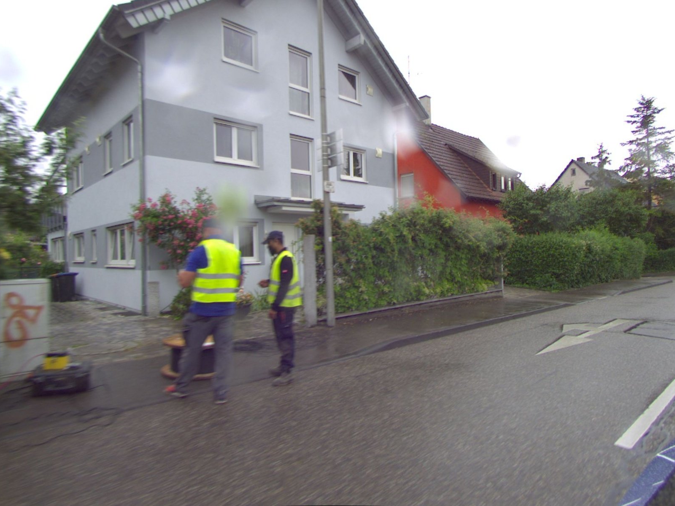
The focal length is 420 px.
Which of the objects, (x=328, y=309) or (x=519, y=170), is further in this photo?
(x=519, y=170)

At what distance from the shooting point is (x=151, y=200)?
397 inches

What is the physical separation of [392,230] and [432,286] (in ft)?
7.67

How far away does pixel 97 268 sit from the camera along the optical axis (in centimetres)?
1444

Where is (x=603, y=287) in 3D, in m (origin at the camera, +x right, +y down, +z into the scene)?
(10.08, 1.27, 15.97)

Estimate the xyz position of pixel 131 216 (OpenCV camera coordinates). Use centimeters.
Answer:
(-492, -85, 998)

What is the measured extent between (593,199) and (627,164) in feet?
61.6

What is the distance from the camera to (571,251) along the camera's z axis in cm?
1579

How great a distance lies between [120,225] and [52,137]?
850 centimetres

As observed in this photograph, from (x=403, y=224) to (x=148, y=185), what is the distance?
6505 millimetres

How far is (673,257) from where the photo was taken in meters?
32.1

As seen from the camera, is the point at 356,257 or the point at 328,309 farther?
the point at 356,257

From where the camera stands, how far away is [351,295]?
859 cm

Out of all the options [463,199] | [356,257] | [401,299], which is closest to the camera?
[356,257]

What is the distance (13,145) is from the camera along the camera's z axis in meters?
5.01

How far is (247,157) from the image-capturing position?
1357cm

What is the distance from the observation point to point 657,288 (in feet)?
55.0

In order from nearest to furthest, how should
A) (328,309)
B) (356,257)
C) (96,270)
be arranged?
(328,309), (356,257), (96,270)

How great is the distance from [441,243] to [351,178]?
240 inches

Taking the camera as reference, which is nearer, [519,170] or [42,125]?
[42,125]

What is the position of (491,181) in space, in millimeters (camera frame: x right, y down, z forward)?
(8528, -3781, 23165)

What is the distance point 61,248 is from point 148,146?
40.5ft

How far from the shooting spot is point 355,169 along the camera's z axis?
16342 millimetres
